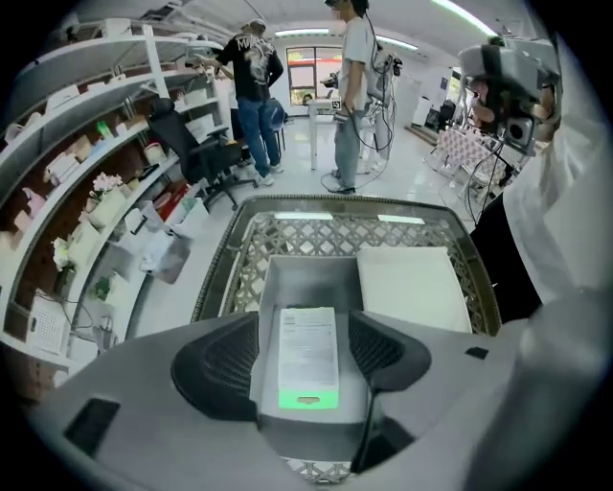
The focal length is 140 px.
> How far away does the surface at x=206, y=267 sit from the point where this was shot (m)?
0.978 metres.
> Tell me if the surface at x=318, y=154 is nearer to the camera than 0.9 metres. Write 1 for yes and 0 for no.
0
> Give an estimate of the distance between the surface at x=242, y=233 and the surface at x=418, y=147. I need it in m.
4.257 metres.
> Length of the straight line joining the surface at x=194, y=235 and the surface at x=249, y=222 (m)?
1.167 metres.
> Camera-to-surface at x=242, y=233 range (m)?
0.332 metres.
